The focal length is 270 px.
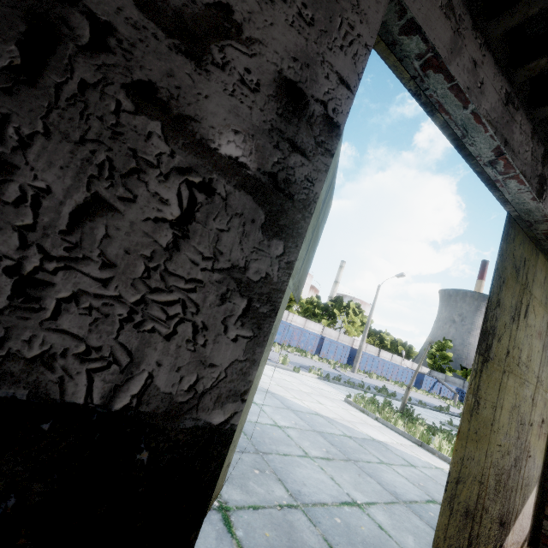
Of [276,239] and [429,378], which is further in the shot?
[429,378]

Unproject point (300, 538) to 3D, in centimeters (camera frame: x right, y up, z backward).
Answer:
(25, -251, -260)

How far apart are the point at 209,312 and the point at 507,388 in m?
4.02

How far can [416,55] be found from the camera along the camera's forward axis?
203 cm

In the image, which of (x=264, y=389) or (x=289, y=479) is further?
(x=264, y=389)

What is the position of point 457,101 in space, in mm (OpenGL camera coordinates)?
(1506, 1414, -2246)

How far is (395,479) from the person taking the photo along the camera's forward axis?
15.8ft

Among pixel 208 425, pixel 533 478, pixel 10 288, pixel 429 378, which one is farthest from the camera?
pixel 429 378

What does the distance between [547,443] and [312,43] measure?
6.05 metres

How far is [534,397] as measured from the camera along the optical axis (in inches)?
150

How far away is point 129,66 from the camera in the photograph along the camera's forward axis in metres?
1.00

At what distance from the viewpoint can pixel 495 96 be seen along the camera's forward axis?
240cm

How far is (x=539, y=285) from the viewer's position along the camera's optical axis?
3.79 m

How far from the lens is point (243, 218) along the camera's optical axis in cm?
125

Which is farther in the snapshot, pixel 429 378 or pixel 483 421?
pixel 429 378

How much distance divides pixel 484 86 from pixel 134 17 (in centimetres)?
269

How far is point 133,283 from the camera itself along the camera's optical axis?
40.6 inches

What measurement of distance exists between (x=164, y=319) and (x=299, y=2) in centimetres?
165

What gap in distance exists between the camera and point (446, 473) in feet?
20.1

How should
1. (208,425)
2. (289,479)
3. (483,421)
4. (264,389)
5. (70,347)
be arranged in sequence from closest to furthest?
(70,347), (208,425), (483,421), (289,479), (264,389)

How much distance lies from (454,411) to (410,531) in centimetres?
2722

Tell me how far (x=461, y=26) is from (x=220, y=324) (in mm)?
2837

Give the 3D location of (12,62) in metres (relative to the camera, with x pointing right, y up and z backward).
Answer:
(-0.81, 0.66, -0.85)
